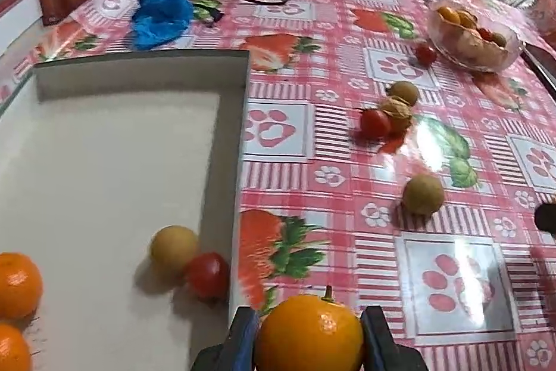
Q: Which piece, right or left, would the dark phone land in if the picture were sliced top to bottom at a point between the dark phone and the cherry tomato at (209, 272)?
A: Right.
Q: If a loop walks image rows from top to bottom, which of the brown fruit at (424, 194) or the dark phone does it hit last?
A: The brown fruit.
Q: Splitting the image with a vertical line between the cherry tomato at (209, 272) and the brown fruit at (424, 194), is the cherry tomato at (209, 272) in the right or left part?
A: Left.
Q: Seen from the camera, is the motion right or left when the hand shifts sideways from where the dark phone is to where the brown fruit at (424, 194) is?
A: Left.
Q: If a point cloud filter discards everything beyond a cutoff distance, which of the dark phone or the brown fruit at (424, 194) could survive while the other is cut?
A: The brown fruit.
